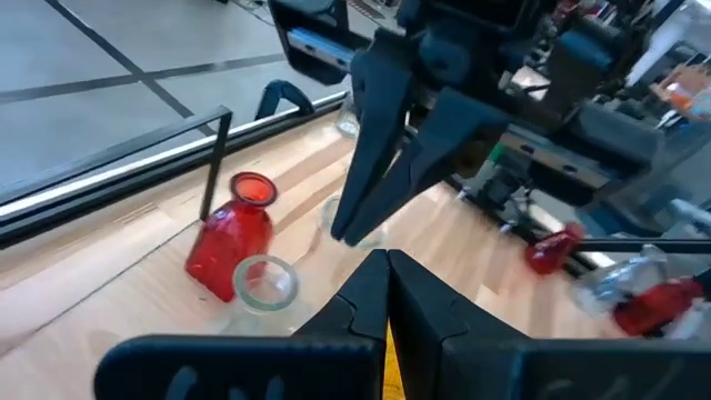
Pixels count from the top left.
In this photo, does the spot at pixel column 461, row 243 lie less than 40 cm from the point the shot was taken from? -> No
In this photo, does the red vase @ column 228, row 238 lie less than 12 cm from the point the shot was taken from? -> No
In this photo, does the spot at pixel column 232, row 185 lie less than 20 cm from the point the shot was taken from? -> No
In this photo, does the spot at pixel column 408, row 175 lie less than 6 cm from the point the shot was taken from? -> No
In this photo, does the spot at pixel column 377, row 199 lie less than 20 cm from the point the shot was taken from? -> Yes
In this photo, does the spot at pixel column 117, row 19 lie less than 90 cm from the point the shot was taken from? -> No
